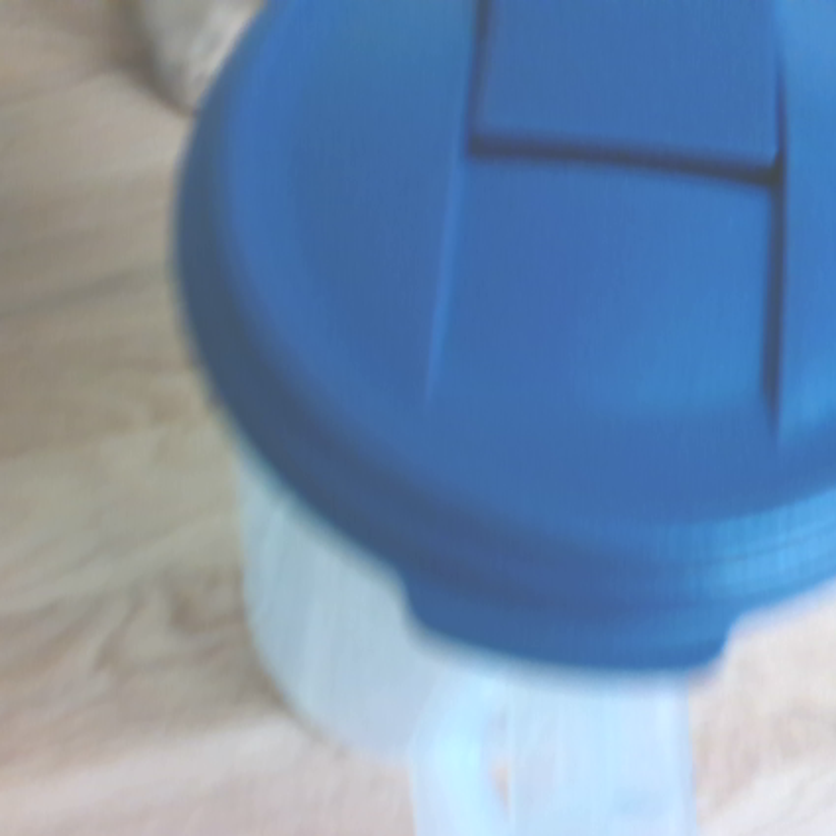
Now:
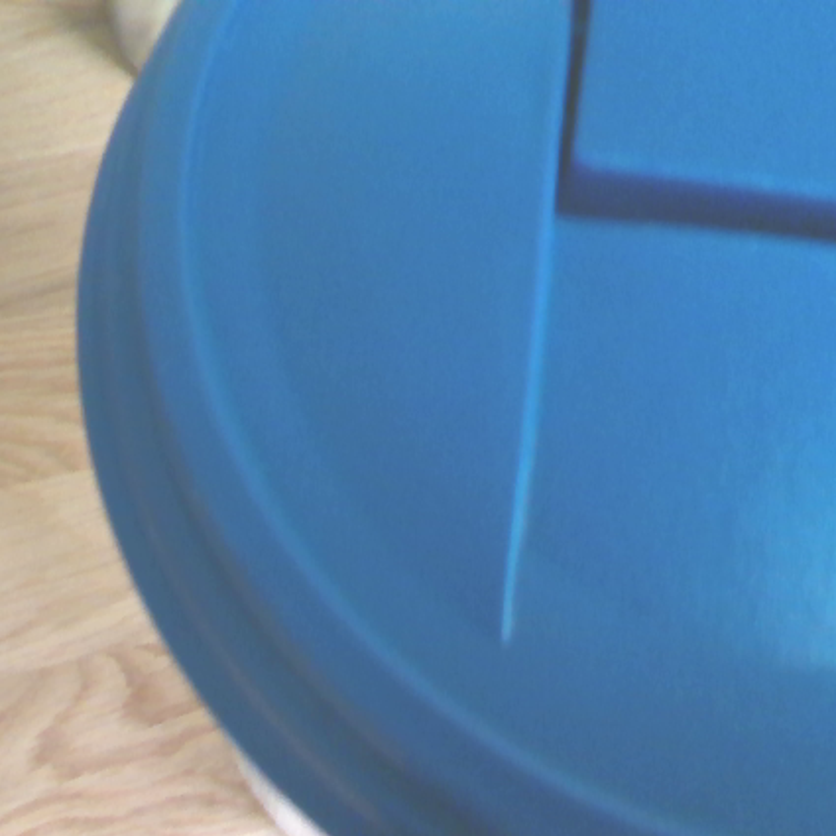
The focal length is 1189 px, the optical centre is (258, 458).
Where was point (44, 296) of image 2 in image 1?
[98, 289]
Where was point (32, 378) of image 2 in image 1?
[89, 358]
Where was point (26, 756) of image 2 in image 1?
[88, 663]
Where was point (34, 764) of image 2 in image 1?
[95, 670]
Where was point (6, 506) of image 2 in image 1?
[70, 463]
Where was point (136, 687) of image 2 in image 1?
[178, 607]
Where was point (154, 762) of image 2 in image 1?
[194, 669]
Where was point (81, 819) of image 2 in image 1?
[135, 714]
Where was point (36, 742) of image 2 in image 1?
[97, 653]
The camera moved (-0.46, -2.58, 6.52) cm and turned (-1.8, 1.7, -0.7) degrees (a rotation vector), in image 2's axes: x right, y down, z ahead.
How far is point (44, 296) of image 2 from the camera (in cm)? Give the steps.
In image 1: (98, 289)
Lens distortion: small
Without the rotation = (98, 289) rotated by (1.8, -1.7, 0.7) degrees = (63, 248)
Parallax in y = 248 − 296 = -48 px
Pixels from centre = 248 − 458 = -210 px
Depth = (focal length × move down − pixels from centre × move ahead) ÷ parallax = (1189 × (-2.58) − (-210) × 6.52) ÷ (-48) = (-3067.62 − (-1369.2)) ÷ (-48) = -1698.42 ÷ (-48) = 35.4 cm
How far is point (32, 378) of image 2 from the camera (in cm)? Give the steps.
In image 1: (89, 358)
Lens distortion: small
Without the rotation = (89, 358) rotated by (1.8, -1.7, 0.7) degrees = (54, 317)
Parallax in y = 317 − 378 = -61 px
Pixels from centre = 317 − 458 = -141 px
Depth = (focal length × move down − pixels from centre × move ahead) ÷ parallax = (1189 × (-2.58) − (-141) × 6.52) ÷ (-61) = (-3067.62 − (-919.32)) ÷ (-61) = -2148.3 ÷ (-61) = 35.2 cm
